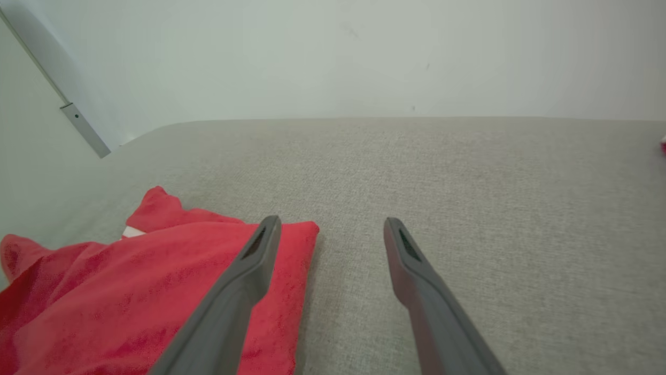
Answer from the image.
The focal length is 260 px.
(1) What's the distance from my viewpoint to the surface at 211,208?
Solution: Looks like 255 millimeters.
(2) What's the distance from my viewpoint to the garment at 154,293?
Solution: Looks like 148 millimeters.
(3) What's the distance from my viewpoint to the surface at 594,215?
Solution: Looks like 177 millimeters.
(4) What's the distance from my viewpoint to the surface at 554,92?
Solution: Looks like 486 millimeters.
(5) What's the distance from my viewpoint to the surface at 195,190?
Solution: Looks like 290 millimeters.
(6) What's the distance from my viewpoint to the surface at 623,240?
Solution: Looks like 159 millimeters.
